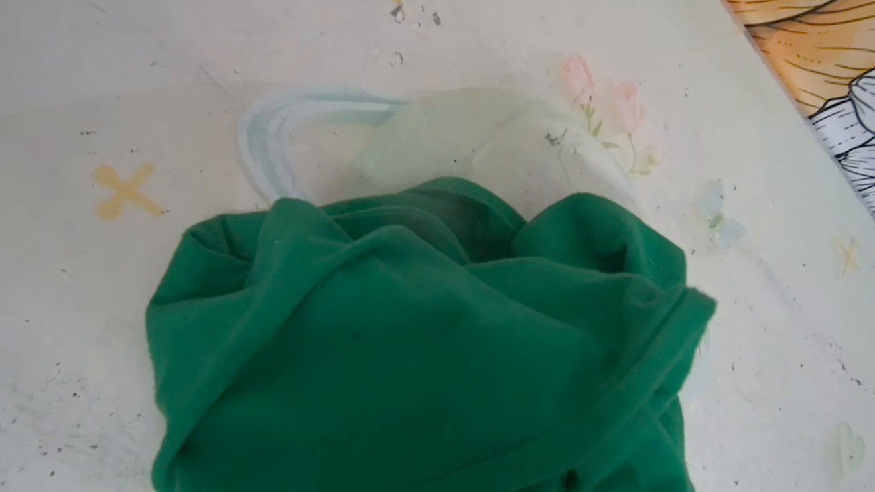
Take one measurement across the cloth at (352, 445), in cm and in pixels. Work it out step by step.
True size ≈ 14.5 cm
Opposite edges: (163, 441), (682, 452)
Size in pixels = √((682 - 163)² + (452 - 441)²) = 519 px
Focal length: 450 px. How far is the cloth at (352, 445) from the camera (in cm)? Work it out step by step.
Distance = focal length × true size / size in pixels = 450 × 14.5 / 519 = 12.6 cm
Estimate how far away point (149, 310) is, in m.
0.152
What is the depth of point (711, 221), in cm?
28.8
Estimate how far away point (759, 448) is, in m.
0.289
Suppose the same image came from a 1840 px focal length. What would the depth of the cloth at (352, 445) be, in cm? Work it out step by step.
Distance = focal length × true size / size in pixels = 1840 × 14.5 / 519 = 51.4 cm
